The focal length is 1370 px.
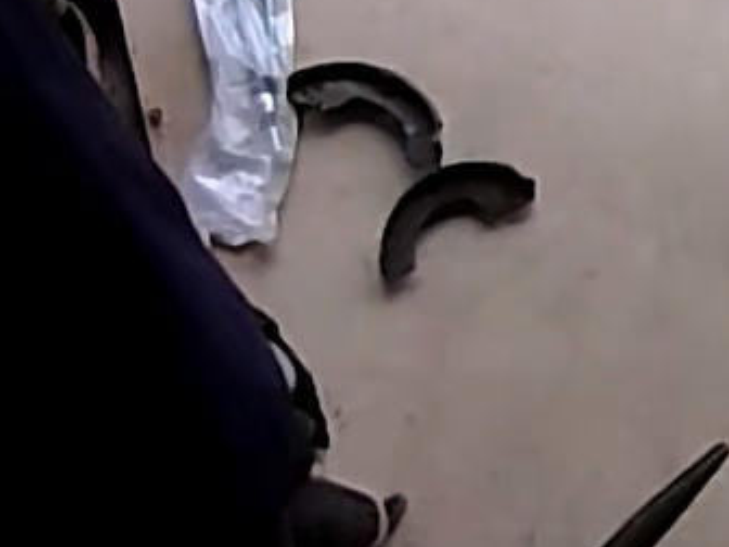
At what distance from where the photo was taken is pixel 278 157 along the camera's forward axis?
5.369 ft

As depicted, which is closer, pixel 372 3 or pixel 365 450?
pixel 365 450

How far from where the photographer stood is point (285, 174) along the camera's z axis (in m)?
1.629

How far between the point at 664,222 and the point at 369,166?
1.178 feet

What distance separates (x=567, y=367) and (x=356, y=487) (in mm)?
277

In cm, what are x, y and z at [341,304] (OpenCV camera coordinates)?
(-2.6, 3.6, 158.3)

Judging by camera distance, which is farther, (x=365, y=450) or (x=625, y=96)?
(x=625, y=96)

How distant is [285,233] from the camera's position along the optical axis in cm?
161.3

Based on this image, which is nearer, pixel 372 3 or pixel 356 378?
pixel 356 378

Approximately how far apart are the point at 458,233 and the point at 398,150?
12.2 centimetres

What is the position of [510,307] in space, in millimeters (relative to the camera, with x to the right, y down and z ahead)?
(170, 39, 1585)

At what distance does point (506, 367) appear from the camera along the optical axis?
61.26 inches

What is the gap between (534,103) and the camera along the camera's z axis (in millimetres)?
1671

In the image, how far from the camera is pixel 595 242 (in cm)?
162.0

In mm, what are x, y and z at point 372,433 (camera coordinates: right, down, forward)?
(8, 178, 1524)

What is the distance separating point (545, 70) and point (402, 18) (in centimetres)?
19.5

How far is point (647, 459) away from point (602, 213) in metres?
0.306

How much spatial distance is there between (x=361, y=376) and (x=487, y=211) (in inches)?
9.92

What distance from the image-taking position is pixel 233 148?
1632mm

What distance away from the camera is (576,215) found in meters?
1.632

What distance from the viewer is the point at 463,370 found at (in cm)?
155.6
